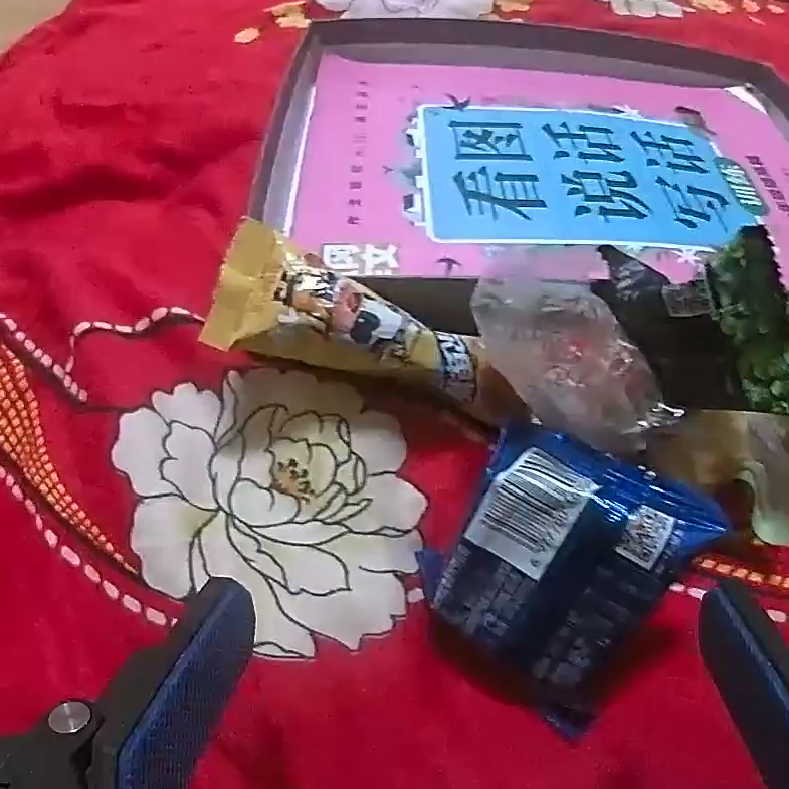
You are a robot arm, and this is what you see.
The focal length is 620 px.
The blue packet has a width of 5.2 cm.
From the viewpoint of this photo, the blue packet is 14.7 cm away.
